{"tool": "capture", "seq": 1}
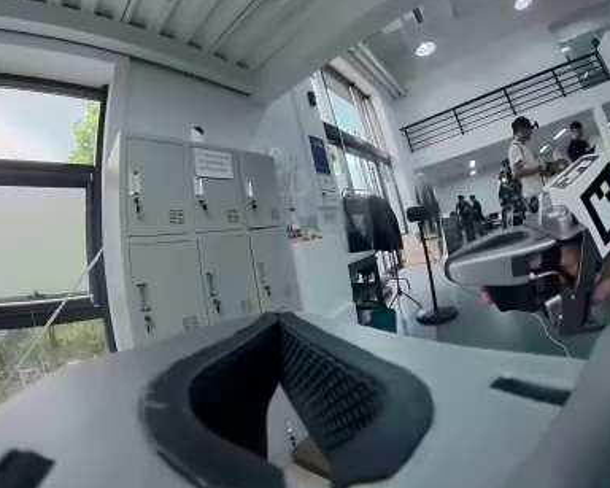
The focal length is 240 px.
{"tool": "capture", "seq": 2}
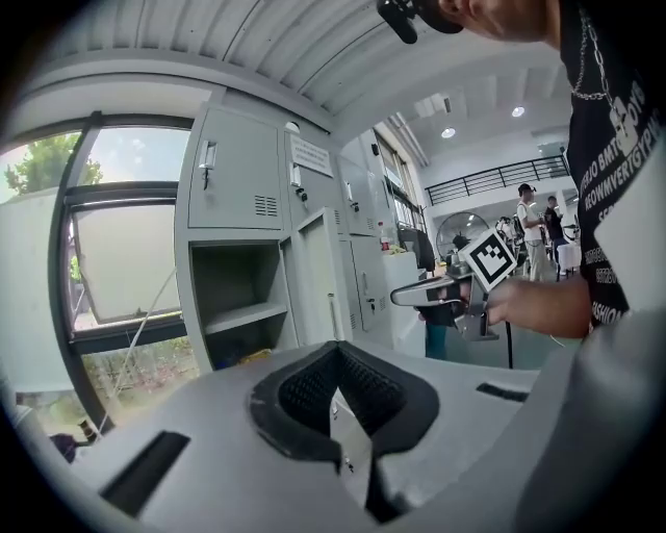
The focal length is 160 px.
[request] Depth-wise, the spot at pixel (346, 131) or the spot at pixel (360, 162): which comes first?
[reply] Going with the spot at pixel (346, 131).
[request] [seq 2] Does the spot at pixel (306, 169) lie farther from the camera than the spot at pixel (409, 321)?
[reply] no
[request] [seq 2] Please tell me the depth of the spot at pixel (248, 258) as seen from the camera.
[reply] Maybe 72 centimeters.
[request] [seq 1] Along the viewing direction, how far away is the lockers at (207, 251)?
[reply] Roughly 103 centimeters.
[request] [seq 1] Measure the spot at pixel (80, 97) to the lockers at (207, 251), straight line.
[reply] My estimate is 157 centimeters.
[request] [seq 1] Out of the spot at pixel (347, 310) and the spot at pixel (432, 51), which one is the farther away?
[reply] Looks like the spot at pixel (432, 51).
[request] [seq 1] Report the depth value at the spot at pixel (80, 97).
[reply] 107 centimeters, roughly.
